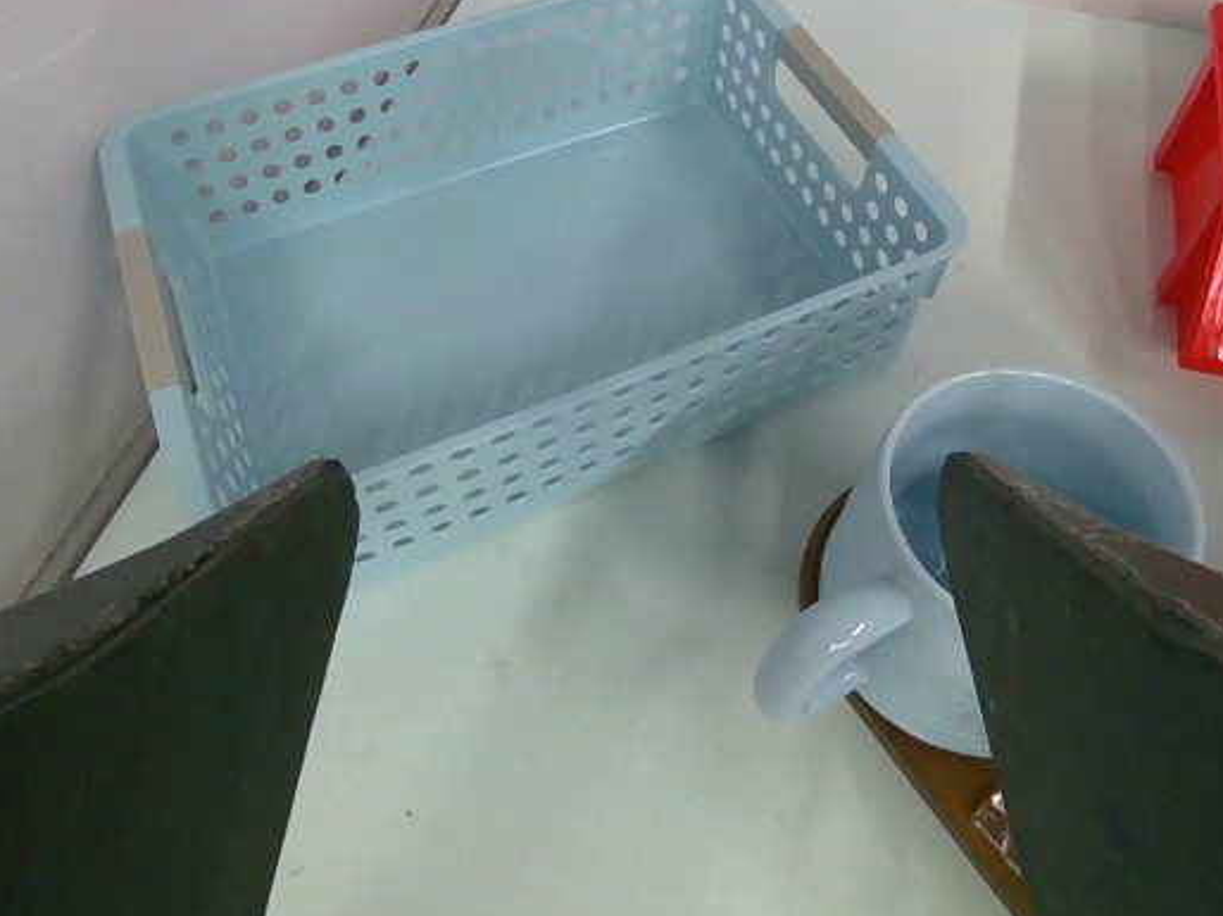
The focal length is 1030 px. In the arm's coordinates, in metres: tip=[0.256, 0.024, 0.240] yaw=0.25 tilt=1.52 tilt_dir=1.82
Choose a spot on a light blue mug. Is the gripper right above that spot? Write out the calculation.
Light blue mug: at (874, 643)
Spot straight below the gripper: (657, 841)
Error right in the image ≈ 0.066 m
Error up in the image ≈ 0.041 m
Image right, in the arm's axes = (cos(yaw), sin(yaw)) = (cos(0.25), sin(0.25)) = (0.969, 0.247)
Image up, in the arm's axes = (-sin(yaw), cos(yaw)) = (-0.247, 0.969)
Move = error right * image right + error up * image up = 0.066 * (0.969, 0.247) + 0.041 * (-0.247, 0.969) = (0.054, 0.056) m
Goal = tip + move = (0.256, 0.024) + (0.054, 0.056) = (0.310, 0.080) m
Distance to move = sqrt(0.054^2 + 0.056^2) = 0.078 m
Lined up (within 0.02 m)? 0.078 >= 0.02, so no
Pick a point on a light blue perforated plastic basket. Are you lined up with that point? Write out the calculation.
Light blue perforated plastic basket: at (503, 246)
Spot straight below the gripper: (657, 841)
Error right in the image ≈ -0.073 m
Error up in the image ≈ 0.263 m
Image right, in the arm's axes = (cos(yaw), sin(yaw)) = (cos(0.25), sin(0.25)) = (0.969, 0.247)
Image up, in the arm's axes = (-sin(yaw), cos(yaw)) = (-0.247, 0.969)
Move = error right * image right + error up * image up = -0.073 * (0.969, 0.247) + 0.263 * (-0.247, 0.969) = (-0.136, 0.237) m
Goal = tip + move = (0.256, 0.024) + (-0.136, 0.237) = (0.120, 0.261) m
Distance to move = sqrt((-0.136)^2 + 0.237^2) = 0.273 m
Lined up (within 0.02 m)? 0.273 >= 0.02, so no
